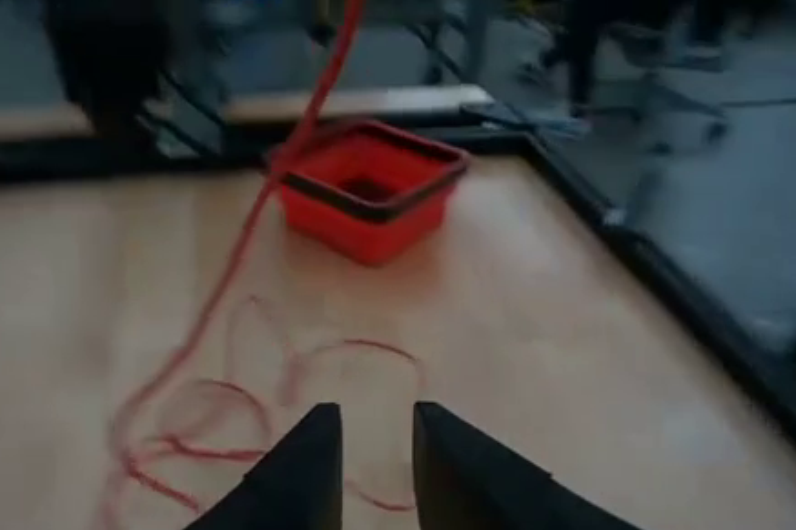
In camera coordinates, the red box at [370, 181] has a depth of 48.7cm.
